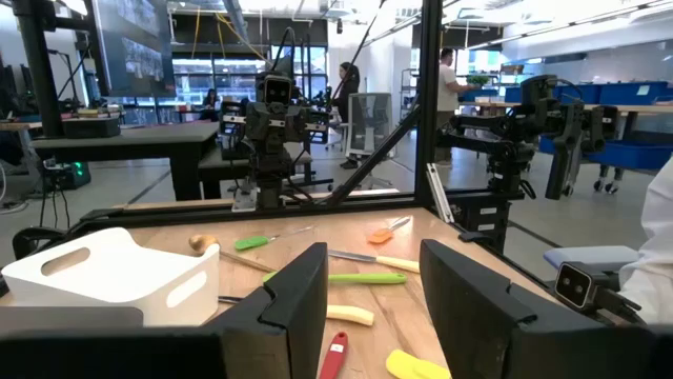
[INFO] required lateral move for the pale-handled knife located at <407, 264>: right
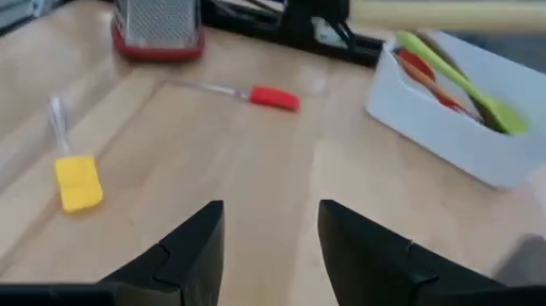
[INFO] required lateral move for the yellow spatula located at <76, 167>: left
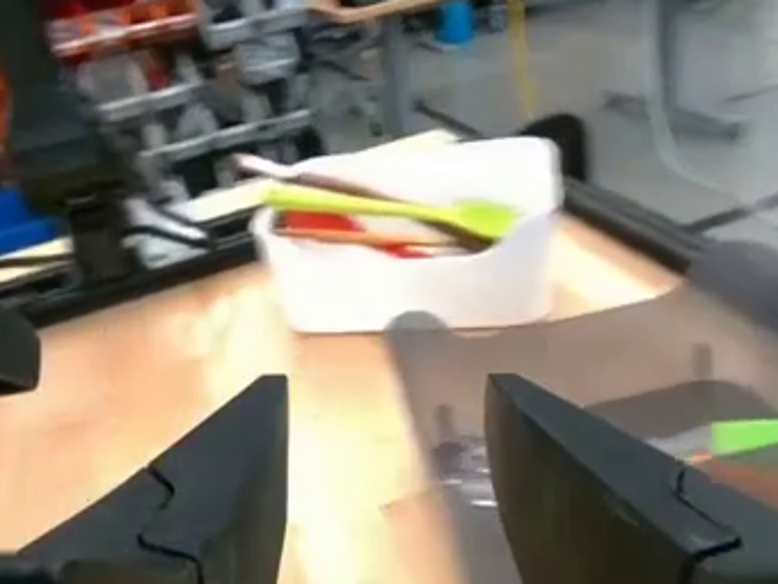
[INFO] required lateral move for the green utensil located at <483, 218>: right
